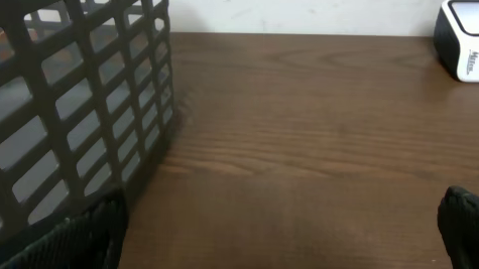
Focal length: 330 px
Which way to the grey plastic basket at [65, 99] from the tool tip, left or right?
left
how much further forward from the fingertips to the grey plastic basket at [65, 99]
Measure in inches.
3.7 inches
